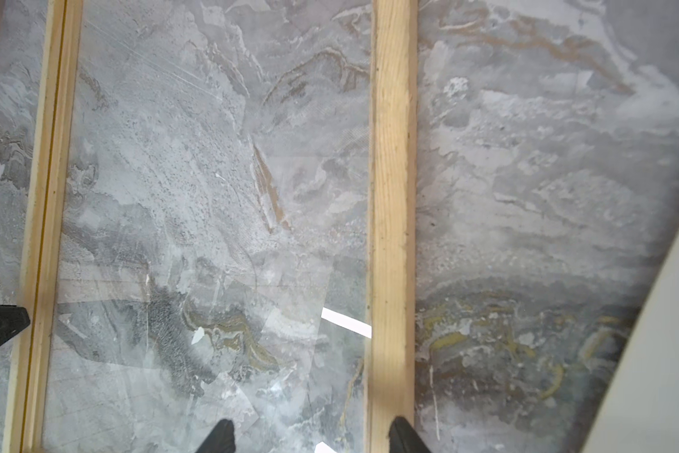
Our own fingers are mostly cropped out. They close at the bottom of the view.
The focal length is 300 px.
My fingers need to get to the pane located at <213, 245>. Left or right, up or down, forward or back, by how much each, in m?
Left: 0.06 m, up: 0.01 m and forward: 0.11 m
